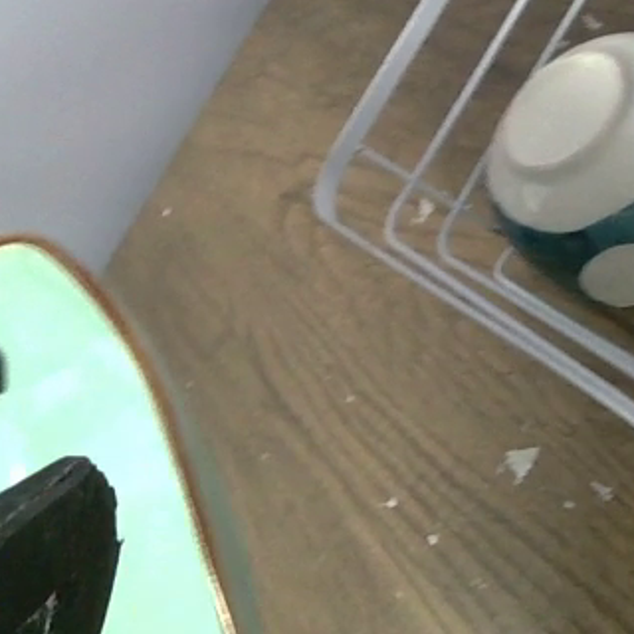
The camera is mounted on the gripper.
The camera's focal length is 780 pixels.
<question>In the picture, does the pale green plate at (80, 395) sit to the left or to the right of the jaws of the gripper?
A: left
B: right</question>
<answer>A</answer>
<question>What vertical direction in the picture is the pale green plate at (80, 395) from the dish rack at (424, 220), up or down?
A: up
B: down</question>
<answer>B</answer>
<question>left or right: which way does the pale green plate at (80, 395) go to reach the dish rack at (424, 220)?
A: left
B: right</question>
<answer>B</answer>
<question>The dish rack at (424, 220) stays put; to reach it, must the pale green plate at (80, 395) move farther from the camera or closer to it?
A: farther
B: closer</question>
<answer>A</answer>
